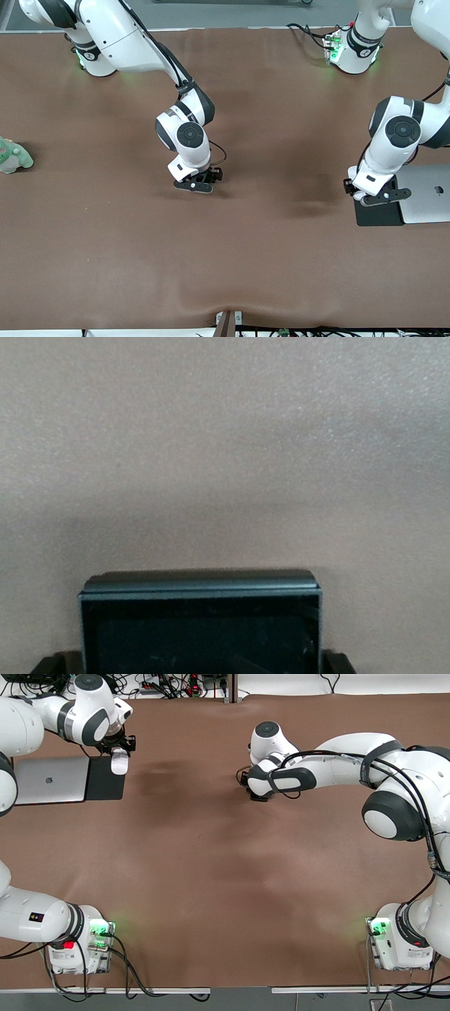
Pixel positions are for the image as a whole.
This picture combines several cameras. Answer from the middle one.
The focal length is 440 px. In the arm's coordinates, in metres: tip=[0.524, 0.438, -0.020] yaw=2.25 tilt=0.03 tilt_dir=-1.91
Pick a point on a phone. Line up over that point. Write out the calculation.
Phone: pixel (202, 666)
Going straight down, the gripper lands at: (195, 663)
Gap right in the image ≈ 0.004 m
Gap up in the image ≈ 0.013 m
Image right, in the arm's axes = (cos(yaw), sin(yaw)) = (cos(2.25), sin(2.25)) = (-0.628, 0.778)
Image up, in the arm's axes = (-sin(yaw), cos(yaw)) = (-0.778, -0.628)
Move = gap right × image right + gap up × image up = 0.004 × (-0.628, 0.778) + 0.013 × (-0.778, -0.628) = (-0.013, -0.005) m
Goal = tip + move = (0.524, 0.438) + (-0.013, -0.005) = (0.511, 0.433) m
Length of the move = √((-0.013)² + (-0.005)²) = 0.014 m
Lined up before moving (within 0.02 m)? 0.014 < 0.02, so yes
